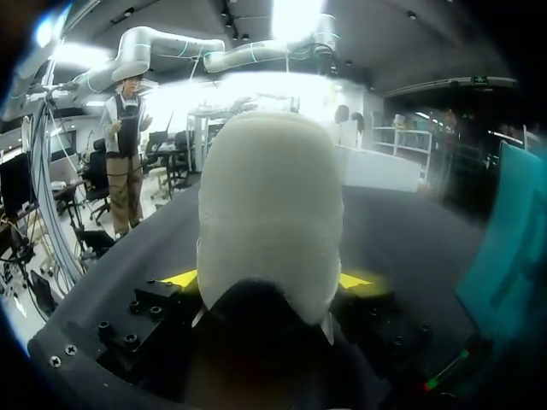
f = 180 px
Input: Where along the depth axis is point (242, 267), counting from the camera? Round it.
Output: 6 centimetres.
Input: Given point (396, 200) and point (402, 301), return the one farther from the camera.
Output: Point (396, 200).
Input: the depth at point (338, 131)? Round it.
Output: 429 centimetres.
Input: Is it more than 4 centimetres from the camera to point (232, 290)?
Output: Yes.
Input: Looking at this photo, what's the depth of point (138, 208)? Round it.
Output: 156 centimetres.
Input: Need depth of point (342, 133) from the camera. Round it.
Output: 431 centimetres.
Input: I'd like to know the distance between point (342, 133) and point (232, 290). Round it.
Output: 512 centimetres.
